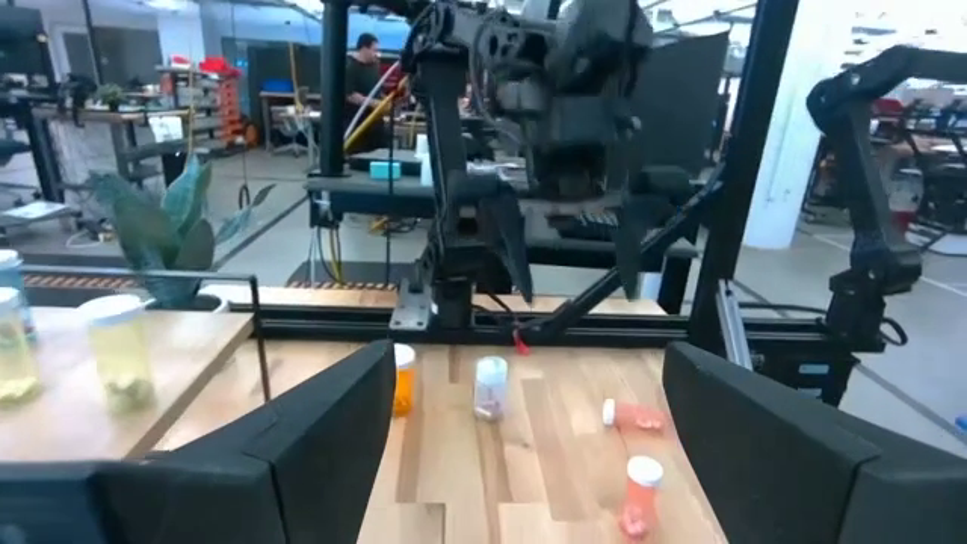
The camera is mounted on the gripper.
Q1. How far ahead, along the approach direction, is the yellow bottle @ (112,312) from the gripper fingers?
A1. ~130 millimetres

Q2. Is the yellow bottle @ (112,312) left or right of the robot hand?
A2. left

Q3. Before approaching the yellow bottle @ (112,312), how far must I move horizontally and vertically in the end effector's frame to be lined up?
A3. left by 203 millimetres and down by 47 millimetres

